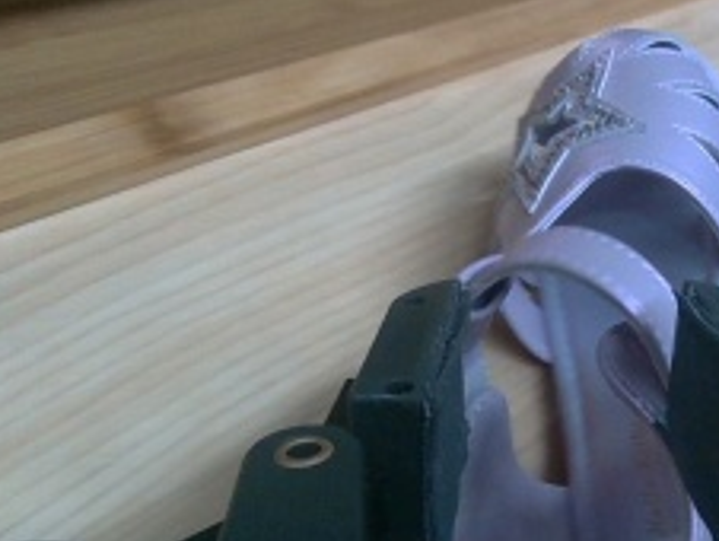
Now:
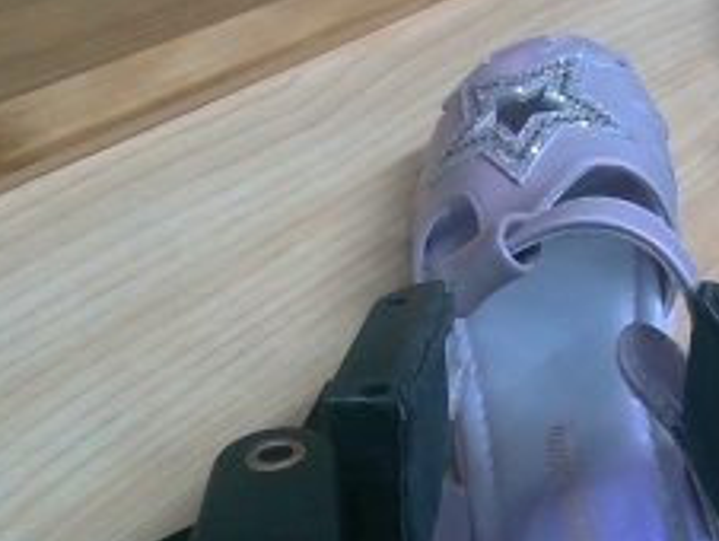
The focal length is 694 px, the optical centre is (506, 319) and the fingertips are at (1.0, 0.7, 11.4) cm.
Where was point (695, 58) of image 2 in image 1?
out of view
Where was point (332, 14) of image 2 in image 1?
[465, 46]
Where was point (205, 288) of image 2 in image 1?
[352, 276]
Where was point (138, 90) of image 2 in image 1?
[299, 94]
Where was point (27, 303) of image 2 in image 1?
[197, 272]
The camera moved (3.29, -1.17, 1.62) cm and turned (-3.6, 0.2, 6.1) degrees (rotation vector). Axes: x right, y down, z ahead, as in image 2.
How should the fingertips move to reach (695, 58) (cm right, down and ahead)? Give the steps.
Match in image 1: out of view, so can't triangulate
Estimated depth ≈ 28.2 cm
Right of the camera = (x − centre x) × depth ÷ focal length = (695 − 506) × 28.2 ÷ 694 = 7.7 cm
Down from the camera = (y − centre y) × depth ÷ focal length = (58 − 319) × 28.2 ÷ 694 = -10.6 cm
From the fingertips = (right, down, depth) − fingertips = (7.7, -10.6, 28.2) − (1.0, 0.7, 11.4) = (6.7, -11.3, 16.8) cm
Between the fingers? no
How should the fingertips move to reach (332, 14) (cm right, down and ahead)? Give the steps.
Match in image 1: (465, 46)
Lens distortion: small
Without the rotation = (465, 46) rotated by (3.6, -0.2, -6.1) degrees = (429, 1)
Parallax in x = 429 − 332 = 97 px
Pixels from centre = 429 − 506 = -77 px
Depth = (focal length × move right − pixels from centre × move ahead) ÷ parallax = (694 × 3.29 − (-77) × 1.62) ÷ 97 = (2283.26 − (-124.74)) ÷ 97 = 2408 ÷ 97 = 24.8 cm
Right of the camera = (x − centre x) × depth ÷ focal length = (332 − 506) × 24.8 ÷ 694 = -6.2 cm
Down from the camera = (y − centre y) × depth ÷ focal length = (14 − 319) × 24.8 ÷ 694 = -10.9 cm
From the fingertips = (right, down, depth) − fingertips = (-6.2, -10.9, 24.8) − (1.0, 0.7, 11.4) = (-7.2, -11.6, 13.4) cm
Between the fingers? no
